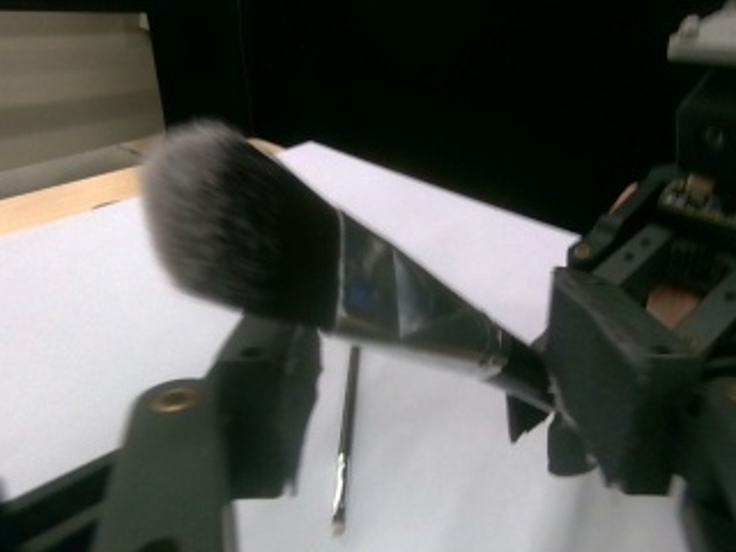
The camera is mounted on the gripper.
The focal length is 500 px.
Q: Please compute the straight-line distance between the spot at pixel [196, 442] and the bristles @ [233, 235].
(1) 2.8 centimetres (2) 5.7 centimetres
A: 1
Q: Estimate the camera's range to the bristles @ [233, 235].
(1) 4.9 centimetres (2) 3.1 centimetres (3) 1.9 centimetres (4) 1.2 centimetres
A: 1
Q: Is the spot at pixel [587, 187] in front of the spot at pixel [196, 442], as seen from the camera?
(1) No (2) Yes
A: 1
